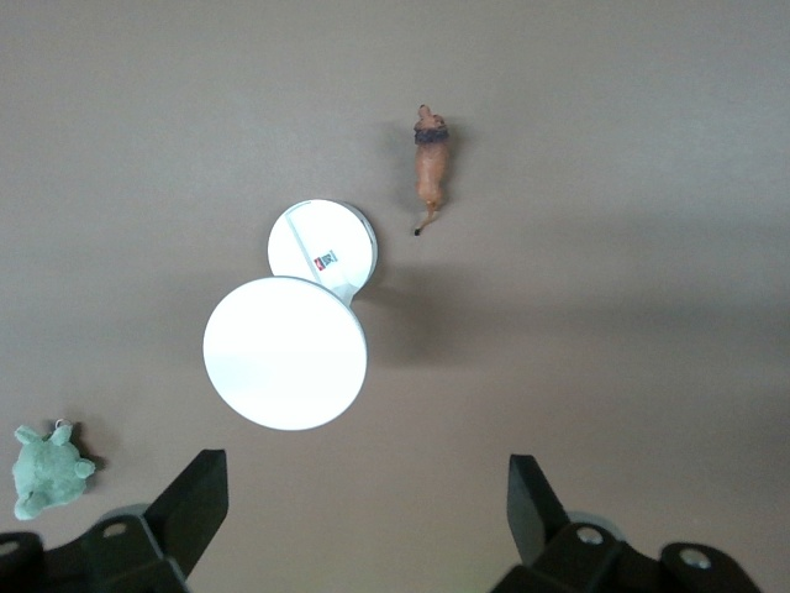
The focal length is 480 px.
> To reach the green plush toy, does the white lamp need to go left or right, judging by the image?
Left
> Quick one: the white lamp narrower than 60 mm? (Y/N)
N
> In the wrist camera image, which vertical direction is the green plush toy from the white lamp? Reply with down or up.
Down
> To reach where the white lamp sits, must the green plush toy move closer to the camera or farther from the camera?
Closer
